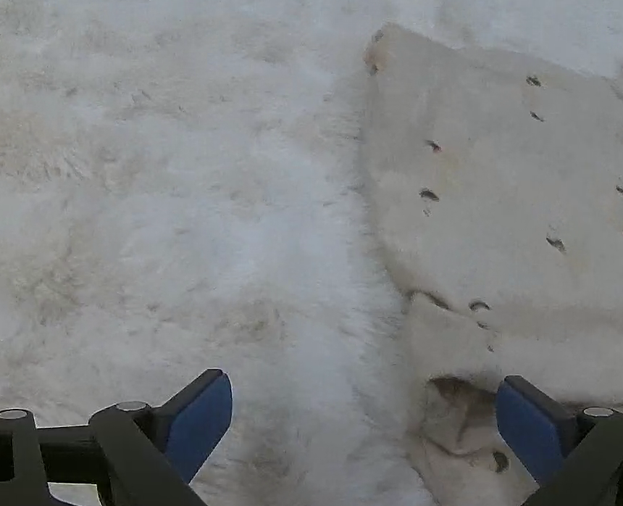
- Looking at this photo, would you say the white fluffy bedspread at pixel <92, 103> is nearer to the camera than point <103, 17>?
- Yes.
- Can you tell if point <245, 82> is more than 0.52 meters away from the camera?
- No.
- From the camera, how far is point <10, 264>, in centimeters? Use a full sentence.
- From where the picture was taken, point <10, 264> is about 19.7 centimeters away.
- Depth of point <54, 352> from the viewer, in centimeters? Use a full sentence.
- Point <54, 352> appears at a camera distance of 17.8 centimeters.
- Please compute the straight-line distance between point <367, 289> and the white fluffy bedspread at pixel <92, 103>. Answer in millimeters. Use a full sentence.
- Point <367, 289> and the white fluffy bedspread at pixel <92, 103> are 170 millimeters apart.
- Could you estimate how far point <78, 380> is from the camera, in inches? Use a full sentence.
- In camera coordinates, point <78, 380> has a depth of 6.8 inches.
